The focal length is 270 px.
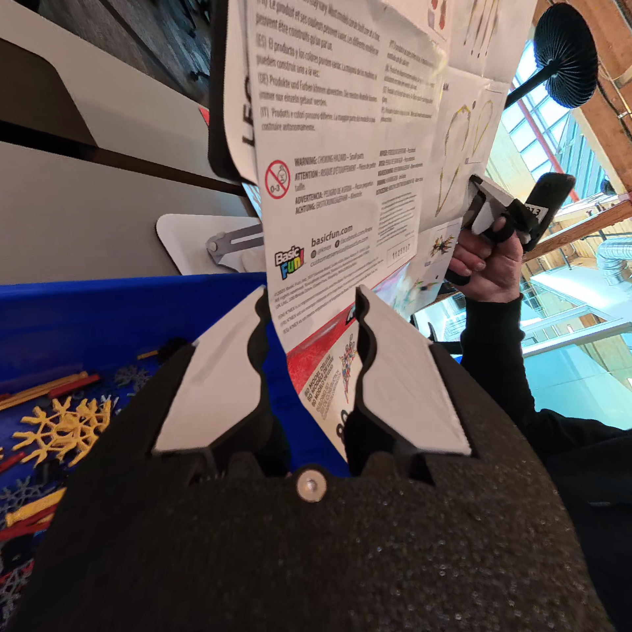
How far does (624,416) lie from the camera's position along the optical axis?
2169 millimetres

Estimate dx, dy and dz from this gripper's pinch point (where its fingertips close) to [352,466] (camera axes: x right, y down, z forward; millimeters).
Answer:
(26, 123, 37)

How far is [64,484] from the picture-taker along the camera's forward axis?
0.466 ft

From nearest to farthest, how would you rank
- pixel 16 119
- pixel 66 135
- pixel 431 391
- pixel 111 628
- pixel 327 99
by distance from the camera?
pixel 111 628 → pixel 431 391 → pixel 327 99 → pixel 16 119 → pixel 66 135

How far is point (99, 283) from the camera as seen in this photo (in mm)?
109

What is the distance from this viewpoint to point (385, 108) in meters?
0.15

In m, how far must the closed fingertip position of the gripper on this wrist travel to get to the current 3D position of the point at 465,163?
0.28

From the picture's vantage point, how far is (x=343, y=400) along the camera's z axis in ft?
0.67

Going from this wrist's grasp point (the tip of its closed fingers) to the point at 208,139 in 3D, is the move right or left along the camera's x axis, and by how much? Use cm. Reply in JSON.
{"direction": "left", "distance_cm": 3.3}

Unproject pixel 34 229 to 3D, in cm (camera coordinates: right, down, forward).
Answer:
(-19.9, -6.1, 18.7)

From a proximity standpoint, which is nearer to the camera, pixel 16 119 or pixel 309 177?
pixel 309 177

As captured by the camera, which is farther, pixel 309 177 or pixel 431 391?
pixel 309 177

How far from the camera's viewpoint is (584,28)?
0.98 meters

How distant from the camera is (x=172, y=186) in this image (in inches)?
12.18

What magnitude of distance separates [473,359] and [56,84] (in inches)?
25.16

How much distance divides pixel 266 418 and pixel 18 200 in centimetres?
25.2

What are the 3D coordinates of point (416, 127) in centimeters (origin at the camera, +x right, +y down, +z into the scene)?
(7.2, -13.5, 19.0)

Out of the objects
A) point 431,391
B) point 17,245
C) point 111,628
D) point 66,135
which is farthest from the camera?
point 66,135

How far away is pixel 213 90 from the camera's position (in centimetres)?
7.8

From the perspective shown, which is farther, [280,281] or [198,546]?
[280,281]

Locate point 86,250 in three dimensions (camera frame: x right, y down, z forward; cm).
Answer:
(-18.0, -5.1, 20.7)

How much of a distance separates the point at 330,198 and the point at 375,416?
0.355ft

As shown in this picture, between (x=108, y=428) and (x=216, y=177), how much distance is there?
404 mm

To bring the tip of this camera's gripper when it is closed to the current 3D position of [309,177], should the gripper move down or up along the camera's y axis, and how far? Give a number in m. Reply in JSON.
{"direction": "up", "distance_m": 0.046}

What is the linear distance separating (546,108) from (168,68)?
628.6 cm

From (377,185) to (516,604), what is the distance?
7.19 inches

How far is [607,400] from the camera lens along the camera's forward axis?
7.845 ft
